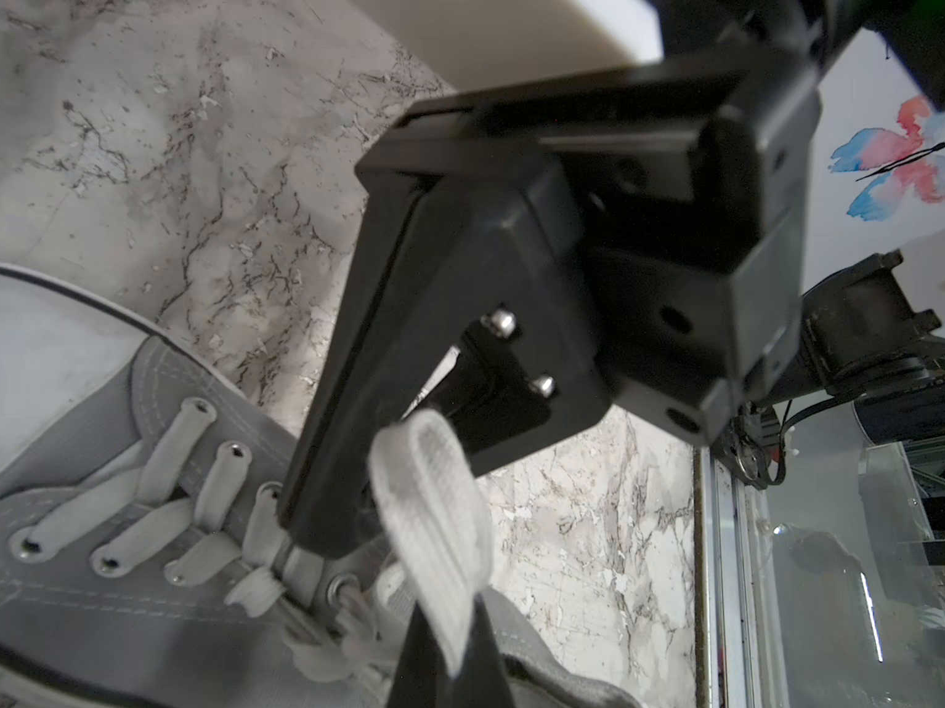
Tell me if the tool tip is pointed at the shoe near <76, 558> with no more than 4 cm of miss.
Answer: no
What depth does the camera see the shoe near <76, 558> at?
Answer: 10.3 cm
